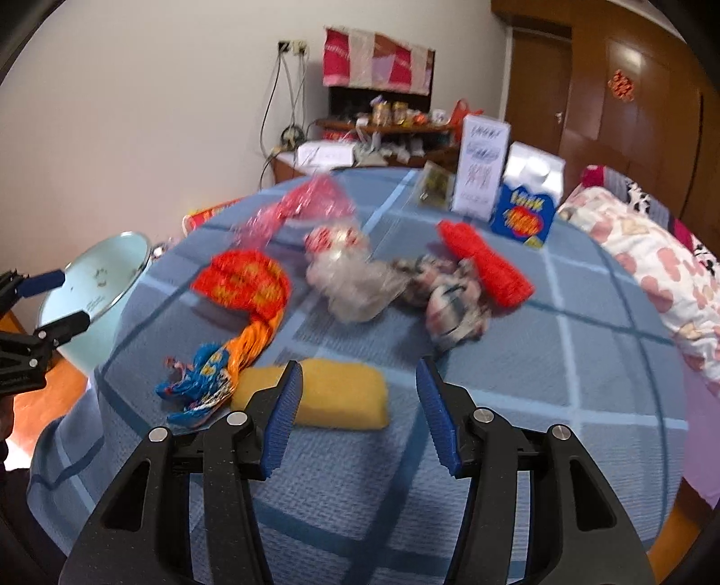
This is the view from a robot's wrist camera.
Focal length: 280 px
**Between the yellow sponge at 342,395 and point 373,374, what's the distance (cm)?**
Estimated: 2.0 cm.

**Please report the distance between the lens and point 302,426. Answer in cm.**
Around 13.7 cm.

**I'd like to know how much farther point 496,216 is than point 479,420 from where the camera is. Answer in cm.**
Depth difference is 22.3 cm.

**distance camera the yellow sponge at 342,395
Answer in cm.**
Somewhere near 13.0 cm.

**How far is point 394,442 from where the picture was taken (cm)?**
It's about 13.1 cm away.

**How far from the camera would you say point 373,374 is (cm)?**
Somewhere near 14.0 cm.

